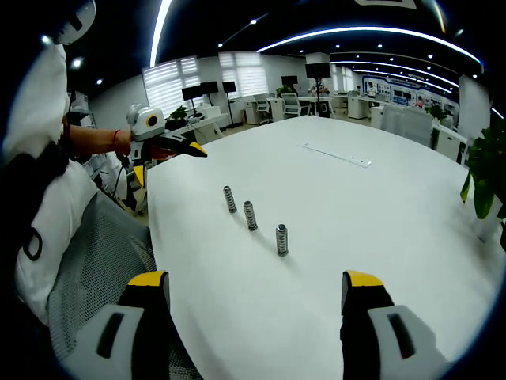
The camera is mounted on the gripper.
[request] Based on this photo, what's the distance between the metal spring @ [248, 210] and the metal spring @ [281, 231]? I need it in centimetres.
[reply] 7.7 centimetres.
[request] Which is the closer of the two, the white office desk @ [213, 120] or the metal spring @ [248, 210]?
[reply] The metal spring.
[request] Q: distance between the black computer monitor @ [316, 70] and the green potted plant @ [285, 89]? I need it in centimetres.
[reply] 104.8 centimetres.
